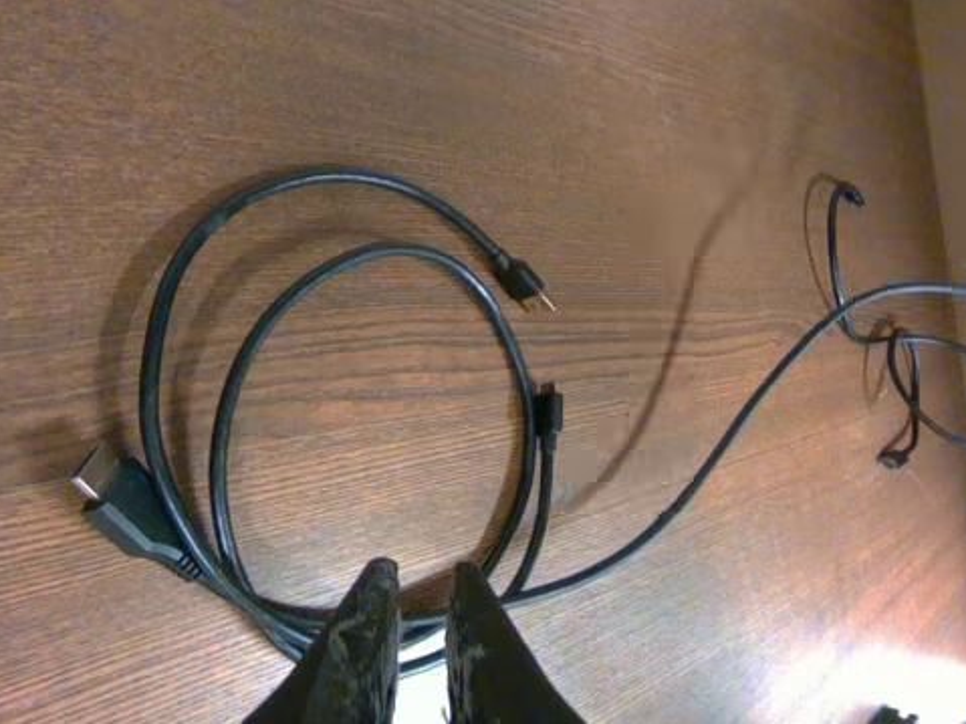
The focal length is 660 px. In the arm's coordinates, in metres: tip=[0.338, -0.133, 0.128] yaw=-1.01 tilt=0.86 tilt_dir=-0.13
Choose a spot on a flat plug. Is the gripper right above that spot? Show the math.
Flat plug: at (113, 493)
Spot straight below the gripper: (177, 527)
Gap right in the picture ≈ -0.019 m
Gap up in the picture ≈ 0.011 m
Picture right, in the arm's axes = (cos(yaw), sin(yaw)) = (cos(-1.01), sin(-1.01)) = (0.532, -0.847)
Picture up, in the arm's axes = (-sin(yaw), cos(yaw)) = (0.847, 0.532)
Move = gap right * picture right + gap up * picture up = -0.019 * (0.532, -0.847) + 0.011 * (0.847, 0.532) = (-0.001, 0.022) m
Target = tip + move = (0.338, -0.133) + (-0.001, 0.022) = (0.337, -0.111) m
Length of the move = sqrt((-0.001)^2 + 0.022^2) = 0.022 m
Lined up (within 0.02 m)? 0.022 >= 0.02, so no
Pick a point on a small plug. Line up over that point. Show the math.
Small plug: at (535, 297)
Spot straight below the gripper: (177, 527)
Gap right in the picture ≈ 0.165 m
Gap up in the picture ≈ 0.102 m
Picture right, in the arm's axes = (cos(yaw), sin(yaw)) = (cos(-1.01), sin(-1.01)) = (0.532, -0.847)
Picture up, in the arm's axes = (-sin(yaw), cos(yaw)) = (0.847, 0.532)
Move = gap right * picture right + gap up * picture up = 0.165 * (0.532, -0.847) + 0.102 * (0.847, 0.532) = (0.174, -0.085) m
Target = tip + move = (0.338, -0.133) + (0.174, -0.085) = (0.512, -0.218) m
Length of the move = sqrt(0.174^2 + (-0.085)^2) = 0.194 m
Already lined up (within 0.02 m)? 0.194 >= 0.02, so no
